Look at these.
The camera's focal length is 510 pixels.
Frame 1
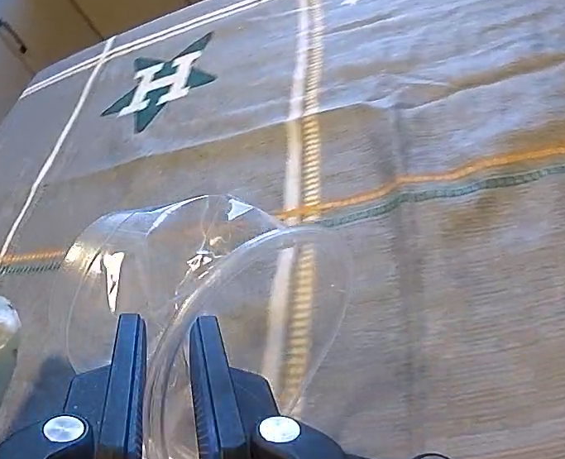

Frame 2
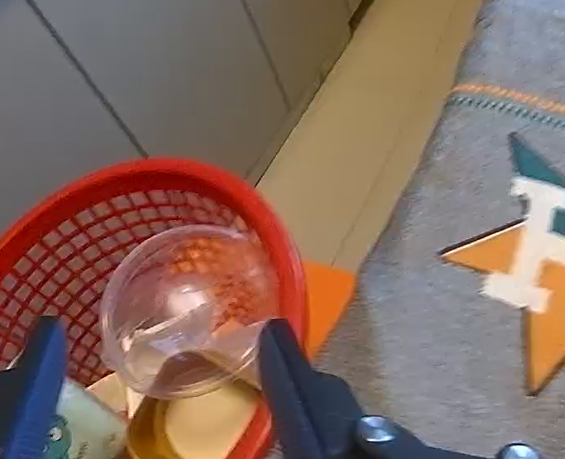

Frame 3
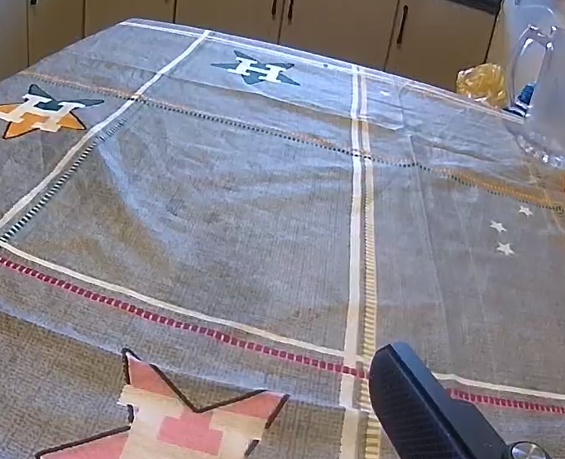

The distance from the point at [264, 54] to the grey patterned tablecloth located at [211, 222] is 0.39 meters.
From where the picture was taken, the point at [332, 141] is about 0.45 meters away.
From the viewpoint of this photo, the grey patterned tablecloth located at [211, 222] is 0.31 meters away.
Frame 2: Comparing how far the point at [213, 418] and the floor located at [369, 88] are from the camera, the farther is the floor located at [369, 88].
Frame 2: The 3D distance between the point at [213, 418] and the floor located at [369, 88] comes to 1.18 meters.
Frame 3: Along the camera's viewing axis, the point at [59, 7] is 1.46 meters out.
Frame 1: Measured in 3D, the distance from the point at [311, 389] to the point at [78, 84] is 0.38 meters.
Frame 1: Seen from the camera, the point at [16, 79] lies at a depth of 1.20 meters.
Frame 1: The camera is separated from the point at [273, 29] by 0.35 meters.
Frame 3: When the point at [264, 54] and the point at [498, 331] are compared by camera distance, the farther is the point at [264, 54].
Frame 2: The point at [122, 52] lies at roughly 0.76 meters from the camera.
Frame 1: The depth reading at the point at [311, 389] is 0.18 meters.
